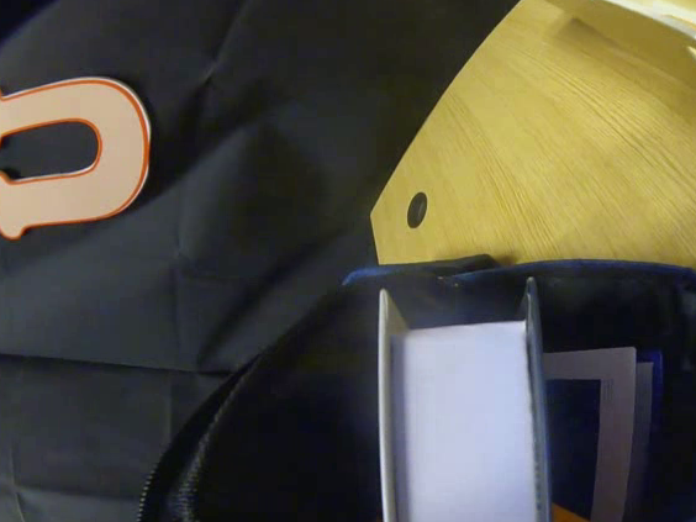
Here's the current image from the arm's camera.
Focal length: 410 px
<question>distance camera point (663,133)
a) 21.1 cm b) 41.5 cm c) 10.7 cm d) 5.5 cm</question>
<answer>a) 21.1 cm</answer>
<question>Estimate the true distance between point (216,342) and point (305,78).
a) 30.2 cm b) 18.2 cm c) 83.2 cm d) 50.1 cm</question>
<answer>d) 50.1 cm</answer>
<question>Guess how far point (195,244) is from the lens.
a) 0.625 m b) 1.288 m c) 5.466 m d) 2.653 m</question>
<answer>a) 0.625 m</answer>
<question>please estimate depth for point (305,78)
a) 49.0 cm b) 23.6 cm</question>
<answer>a) 49.0 cm</answer>
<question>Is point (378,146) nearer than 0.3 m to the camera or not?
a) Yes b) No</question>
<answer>b) No</answer>
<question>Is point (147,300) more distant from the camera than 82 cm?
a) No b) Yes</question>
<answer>a) No</answer>
